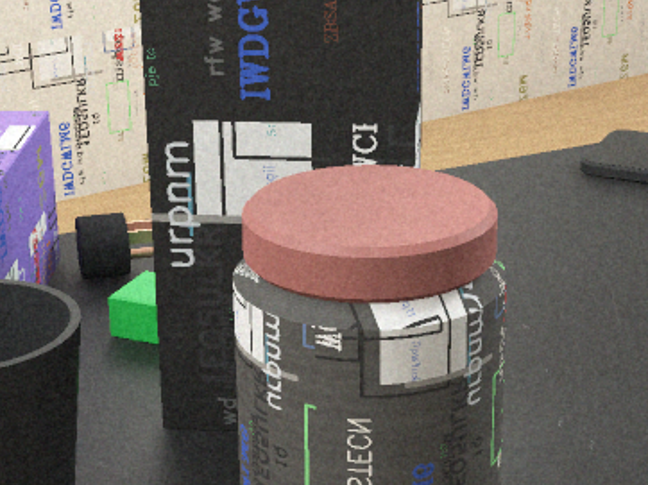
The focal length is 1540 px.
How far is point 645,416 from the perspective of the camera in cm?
59.9

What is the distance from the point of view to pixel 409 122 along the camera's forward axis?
21.20 inches

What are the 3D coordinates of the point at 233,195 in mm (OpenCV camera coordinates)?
(-33, -17, 556)

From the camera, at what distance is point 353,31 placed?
529mm

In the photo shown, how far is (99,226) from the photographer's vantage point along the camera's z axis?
28.57 inches

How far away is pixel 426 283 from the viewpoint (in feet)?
1.242

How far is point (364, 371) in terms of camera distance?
0.381 m

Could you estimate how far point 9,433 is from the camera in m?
0.429

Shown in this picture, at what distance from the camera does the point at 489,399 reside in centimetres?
40.3

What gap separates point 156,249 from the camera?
22.34 inches
